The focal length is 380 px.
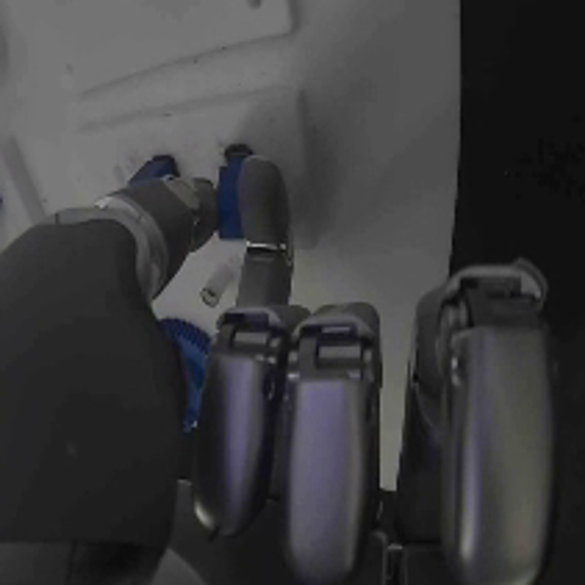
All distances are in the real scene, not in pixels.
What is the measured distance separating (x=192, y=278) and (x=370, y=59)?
126mm

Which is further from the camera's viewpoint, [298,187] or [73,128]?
[73,128]

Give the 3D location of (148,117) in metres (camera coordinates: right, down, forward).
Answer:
(-0.057, -0.058, 0.139)

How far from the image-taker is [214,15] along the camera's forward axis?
10.8 cm

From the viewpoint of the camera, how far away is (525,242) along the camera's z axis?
133 millimetres

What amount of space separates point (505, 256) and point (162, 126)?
0.460ft

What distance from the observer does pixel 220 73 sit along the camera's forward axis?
0.420 ft

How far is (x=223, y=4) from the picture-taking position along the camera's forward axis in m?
0.106

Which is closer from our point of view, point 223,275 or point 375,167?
point 375,167

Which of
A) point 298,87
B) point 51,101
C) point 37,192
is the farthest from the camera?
point 37,192

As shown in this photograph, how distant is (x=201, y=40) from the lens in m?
0.114

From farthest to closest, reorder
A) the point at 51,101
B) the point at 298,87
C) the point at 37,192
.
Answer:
1. the point at 37,192
2. the point at 51,101
3. the point at 298,87

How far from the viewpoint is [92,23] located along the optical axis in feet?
0.386

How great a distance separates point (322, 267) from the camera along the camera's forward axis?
0.164 meters

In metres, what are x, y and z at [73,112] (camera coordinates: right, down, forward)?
(-0.105, -0.073, 0.155)

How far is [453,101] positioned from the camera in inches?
4.41

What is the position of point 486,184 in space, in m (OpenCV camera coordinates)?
(0.070, -0.029, 0.127)

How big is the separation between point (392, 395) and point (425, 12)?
0.142m

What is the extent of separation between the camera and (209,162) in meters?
0.141

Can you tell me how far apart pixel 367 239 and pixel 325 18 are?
68 millimetres

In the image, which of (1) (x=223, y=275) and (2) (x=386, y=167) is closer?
(2) (x=386, y=167)

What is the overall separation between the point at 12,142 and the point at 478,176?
242 millimetres

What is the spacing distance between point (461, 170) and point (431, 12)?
4.5cm
